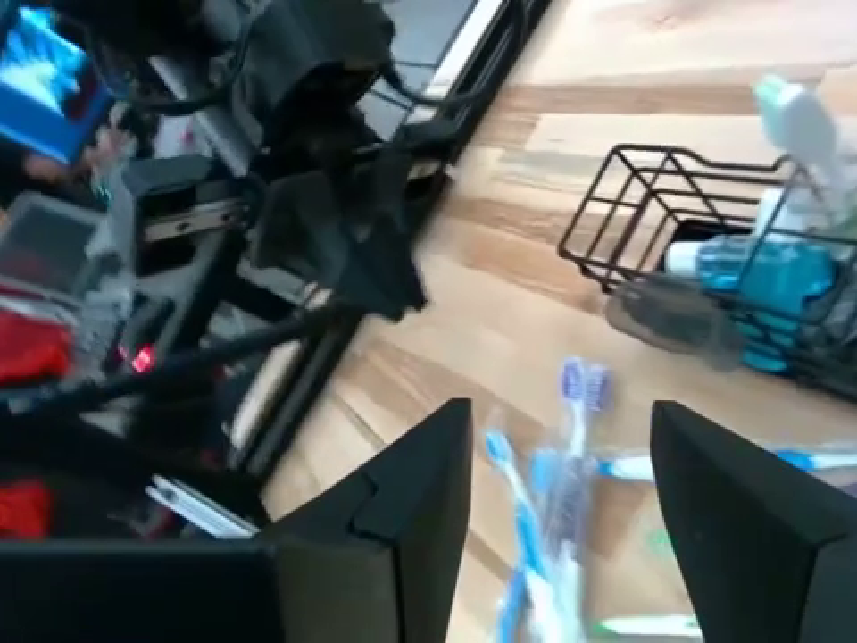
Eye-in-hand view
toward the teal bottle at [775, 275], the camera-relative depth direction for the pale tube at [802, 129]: farther
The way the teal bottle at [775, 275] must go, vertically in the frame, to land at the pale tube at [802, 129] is up.
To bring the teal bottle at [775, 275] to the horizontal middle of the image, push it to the left.
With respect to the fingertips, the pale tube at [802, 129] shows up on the right side of the frame.
